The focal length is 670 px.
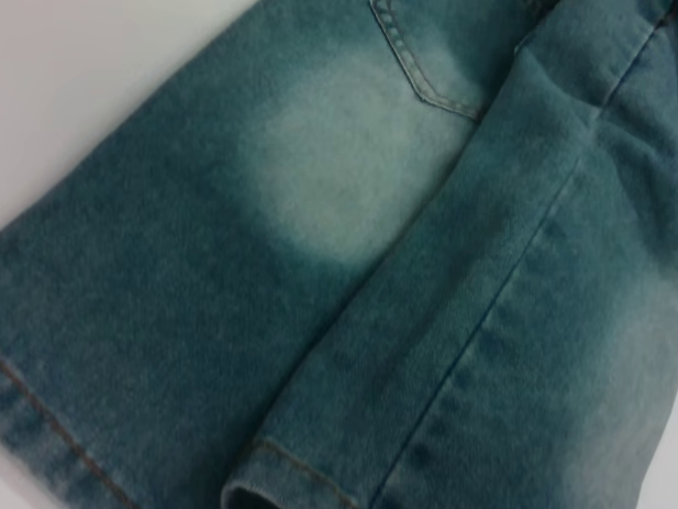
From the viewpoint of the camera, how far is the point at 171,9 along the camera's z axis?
29.5 cm

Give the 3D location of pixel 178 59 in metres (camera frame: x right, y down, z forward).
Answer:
(-0.068, -0.082, 0.283)

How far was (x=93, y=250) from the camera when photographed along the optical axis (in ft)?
0.744

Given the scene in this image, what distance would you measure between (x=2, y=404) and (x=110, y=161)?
0.303 feet

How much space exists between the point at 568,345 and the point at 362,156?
0.378 feet

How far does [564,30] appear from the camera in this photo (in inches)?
13.86

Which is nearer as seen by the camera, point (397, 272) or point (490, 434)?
point (490, 434)

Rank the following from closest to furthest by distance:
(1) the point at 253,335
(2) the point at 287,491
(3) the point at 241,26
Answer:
(2) the point at 287,491, (1) the point at 253,335, (3) the point at 241,26

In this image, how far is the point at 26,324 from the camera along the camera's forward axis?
20.8 centimetres

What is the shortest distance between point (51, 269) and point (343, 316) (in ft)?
0.337

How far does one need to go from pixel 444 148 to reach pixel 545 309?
0.097m

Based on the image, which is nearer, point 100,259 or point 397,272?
point 100,259

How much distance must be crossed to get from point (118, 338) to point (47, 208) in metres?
0.051

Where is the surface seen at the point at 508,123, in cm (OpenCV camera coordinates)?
(8.0, -6.2, 31.8)

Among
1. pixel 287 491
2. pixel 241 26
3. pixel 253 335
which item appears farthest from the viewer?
pixel 241 26

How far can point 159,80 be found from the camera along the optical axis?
274 mm

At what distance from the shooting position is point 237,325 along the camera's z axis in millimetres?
235

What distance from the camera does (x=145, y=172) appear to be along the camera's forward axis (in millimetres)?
248

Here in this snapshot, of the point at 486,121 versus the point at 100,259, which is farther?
the point at 486,121

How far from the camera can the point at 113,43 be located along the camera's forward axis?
0.896 ft

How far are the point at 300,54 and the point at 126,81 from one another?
0.080 metres

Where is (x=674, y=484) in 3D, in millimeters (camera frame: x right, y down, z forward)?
(135, 93, 275)

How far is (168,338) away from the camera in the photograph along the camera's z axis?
224 mm
